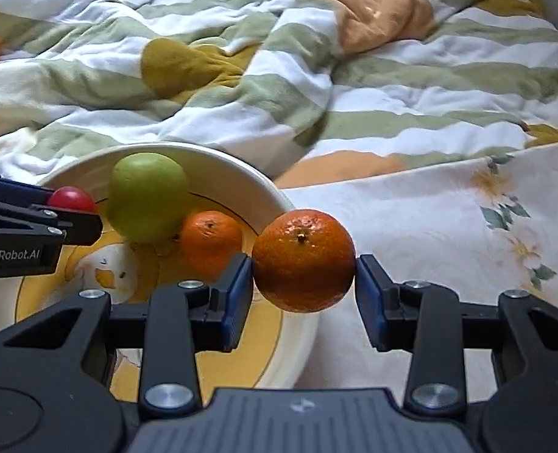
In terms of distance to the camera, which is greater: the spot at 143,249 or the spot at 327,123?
It would be the spot at 327,123.
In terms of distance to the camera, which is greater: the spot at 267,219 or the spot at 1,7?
It would be the spot at 1,7.
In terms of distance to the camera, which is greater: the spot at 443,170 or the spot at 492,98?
It would be the spot at 492,98.
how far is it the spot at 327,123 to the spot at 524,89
Just about 32.9 centimetres.
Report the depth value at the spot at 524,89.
The camera is 61.4 centimetres from the spot at 524,89.
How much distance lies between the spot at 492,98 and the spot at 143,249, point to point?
About 56.2 centimetres, straight-line.
